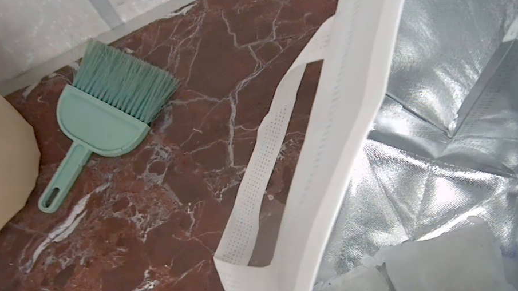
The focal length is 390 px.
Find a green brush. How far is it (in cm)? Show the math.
Location: (116, 96)
Opposite edges: (52, 212), (136, 58)
Size in pixels = √((136 − 52)² + (212 − 58)²) = 175 px
Real size ≈ 19.0 cm
Depth = focal length × real size ÷ size in pixels = 390 × 19.0 ÷ 175 = 42.3 cm
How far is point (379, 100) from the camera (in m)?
0.094
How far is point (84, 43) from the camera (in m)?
0.488
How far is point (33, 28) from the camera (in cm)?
46.6
